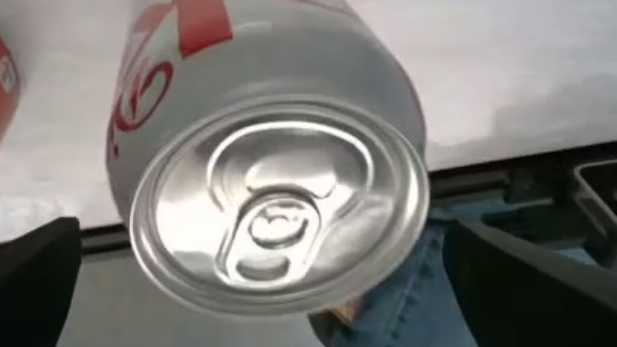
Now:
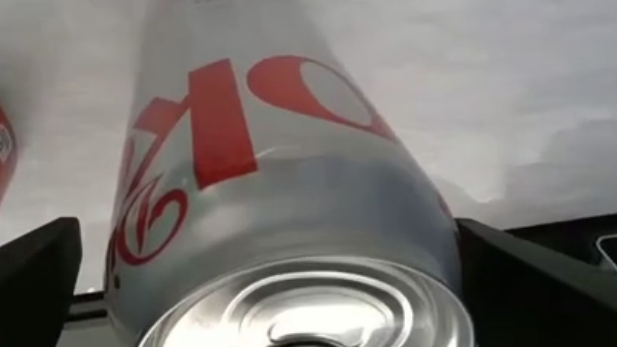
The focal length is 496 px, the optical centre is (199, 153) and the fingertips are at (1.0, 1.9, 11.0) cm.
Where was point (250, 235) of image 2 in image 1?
[228, 87]
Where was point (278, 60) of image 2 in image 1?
out of view
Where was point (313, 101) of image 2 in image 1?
out of view
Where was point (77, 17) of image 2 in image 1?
out of view
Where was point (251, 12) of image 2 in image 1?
out of view
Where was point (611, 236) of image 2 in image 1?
[590, 164]
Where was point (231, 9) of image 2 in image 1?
out of view
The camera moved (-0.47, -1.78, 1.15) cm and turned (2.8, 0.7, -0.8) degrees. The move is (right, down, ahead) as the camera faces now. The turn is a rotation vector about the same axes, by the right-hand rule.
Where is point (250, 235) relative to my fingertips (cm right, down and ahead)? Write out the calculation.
In image 1: (228, 87)
Lens distortion: small
Corrected for the turn = (228, 87) rotated by (-2.8, -0.7, 0.8) degrees = (223, 112)
Parallax in y = 112 − 235 = -123 px
Pixels from centre = 112 − 153 = -41 px
Depth = (focal length × move down − pixels from centre × move ahead) / parallax = (496 × (-1.78) − (-41) × 1.15) / (-123) = (-882.88 − (-47.15)) / (-123) = -835.73 / (-123) = 6.8 cm
Right of the camera = (x − centre x) × depth / focal length = (250 − 199) × 6.8 / 496 = 0.7 cm
Down from the camera = (y − centre y) × depth / focal length = (235 − 153) × 6.8 / 496 = 1.1 cm
From the fingertips = (right, down, depth) − fingertips = (0.7, 1.1, 6.8) − (1.0, 1.9, 11.0) = (-0.3, -0.8, -4.2) cm
Between the fingers? no
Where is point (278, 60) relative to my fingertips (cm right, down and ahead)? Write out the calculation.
In image 1: out of view, so can't triangulate
Estimated depth ≈ 10.6 cm
Right of the camera = (x − centre x) × depth / focal length = (278 − 199) × 10.6 / 496 = 1.7 cm
Down from the camera = (y − centre y) × depth / focal length = (60 − 153) × 10.6 / 496 = -2.0 cm
From the fingertips = (right, down, depth) − fingertips = (1.7, -2.0, 10.6) − (1.0, 1.9, 11.0) = (0.7, -3.9, -0.4) cm
Between the fingers? no
